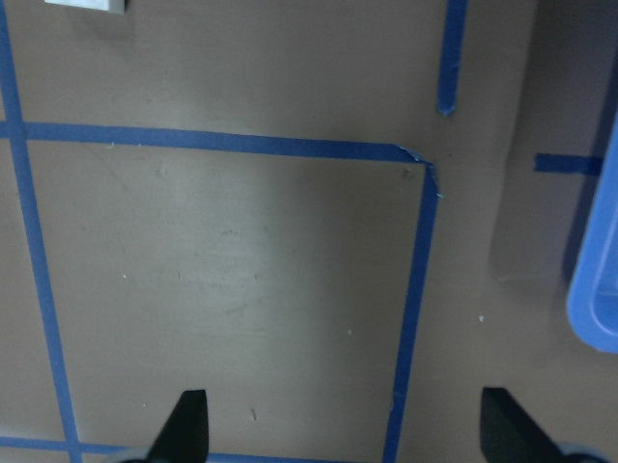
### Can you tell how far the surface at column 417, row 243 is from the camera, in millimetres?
276

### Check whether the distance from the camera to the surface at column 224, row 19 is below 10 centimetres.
No

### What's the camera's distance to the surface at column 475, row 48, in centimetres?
23.5

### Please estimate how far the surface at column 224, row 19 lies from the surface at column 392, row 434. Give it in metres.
0.299

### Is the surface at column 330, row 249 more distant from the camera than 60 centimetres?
No

